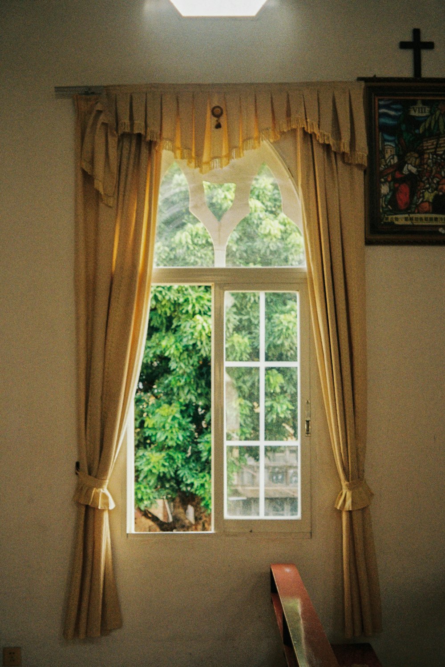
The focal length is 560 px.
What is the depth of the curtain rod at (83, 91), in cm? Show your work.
Edges: (54, 92), (103, 91)
True size ≈ 26.7 cm
Apparent size = √((103 - 54)² + (92 - 91)²) = 49 px
Depth = focal length · true size / apparent size = 560 · 26.7 / 49 = 305.1 cm
